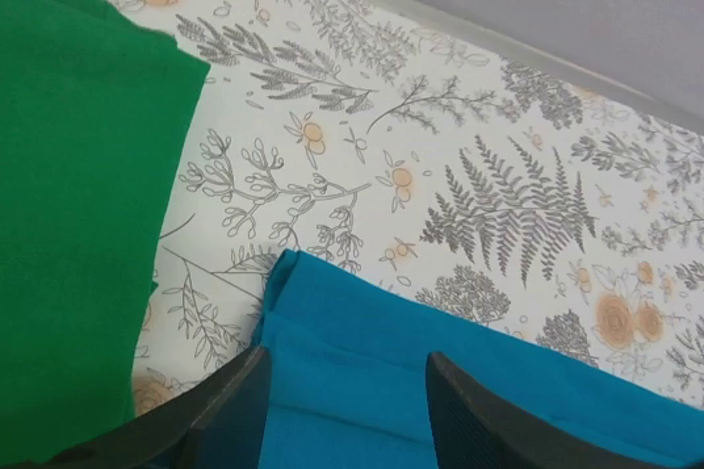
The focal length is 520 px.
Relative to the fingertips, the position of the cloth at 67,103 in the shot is higher.
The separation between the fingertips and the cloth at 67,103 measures 15 cm.
